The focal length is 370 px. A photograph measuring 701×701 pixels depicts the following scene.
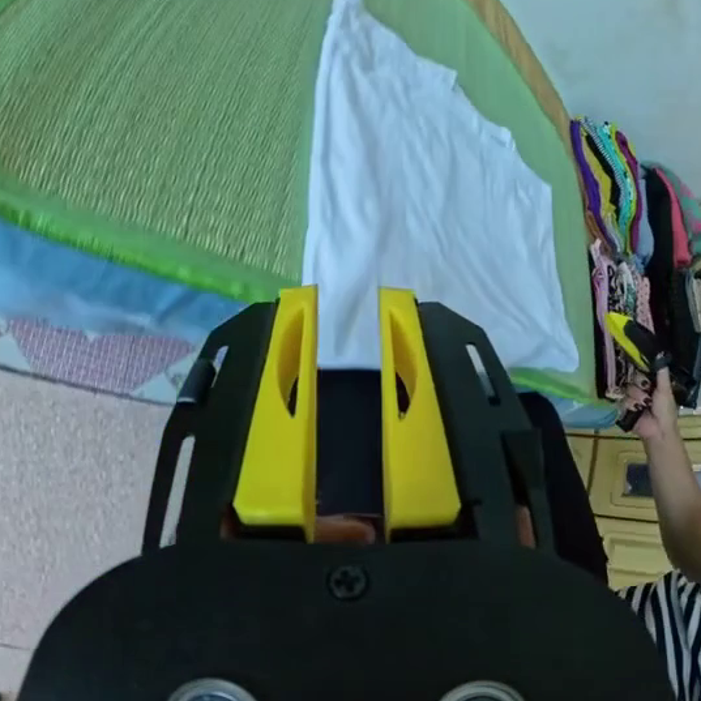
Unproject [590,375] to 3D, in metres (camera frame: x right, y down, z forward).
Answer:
(0.695, 0.088, 0.937)

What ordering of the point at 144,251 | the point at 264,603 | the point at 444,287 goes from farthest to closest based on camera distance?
the point at 444,287 → the point at 144,251 → the point at 264,603

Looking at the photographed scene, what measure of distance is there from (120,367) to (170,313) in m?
0.62

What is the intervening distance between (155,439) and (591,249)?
136.8 centimetres

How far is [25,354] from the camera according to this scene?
60.0cm

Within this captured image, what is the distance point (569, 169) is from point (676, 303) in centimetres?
76.6

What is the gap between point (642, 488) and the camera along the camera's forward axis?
1.47 m

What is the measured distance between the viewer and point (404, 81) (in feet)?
1.24

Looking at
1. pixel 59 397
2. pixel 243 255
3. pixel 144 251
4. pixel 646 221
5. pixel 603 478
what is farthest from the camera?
pixel 603 478

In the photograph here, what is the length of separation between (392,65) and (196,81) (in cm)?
26.5

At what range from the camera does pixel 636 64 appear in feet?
2.61

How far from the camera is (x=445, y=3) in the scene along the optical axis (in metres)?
0.51

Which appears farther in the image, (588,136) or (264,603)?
(588,136)

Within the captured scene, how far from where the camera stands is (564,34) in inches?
31.27

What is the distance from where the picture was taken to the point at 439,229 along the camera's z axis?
40.2 cm

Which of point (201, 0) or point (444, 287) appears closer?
point (201, 0)

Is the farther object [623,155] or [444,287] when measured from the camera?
[623,155]

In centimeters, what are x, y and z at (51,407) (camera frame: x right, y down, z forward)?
(-64.7, 14.5, 64.0)

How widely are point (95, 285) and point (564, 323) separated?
76.5cm

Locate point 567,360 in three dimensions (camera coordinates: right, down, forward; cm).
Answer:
(41.5, 2.9, 63.6)

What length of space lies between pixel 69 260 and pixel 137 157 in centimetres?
8.2

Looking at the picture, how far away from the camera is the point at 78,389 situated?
0.68 m

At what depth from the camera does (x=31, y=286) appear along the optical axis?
0.20 meters
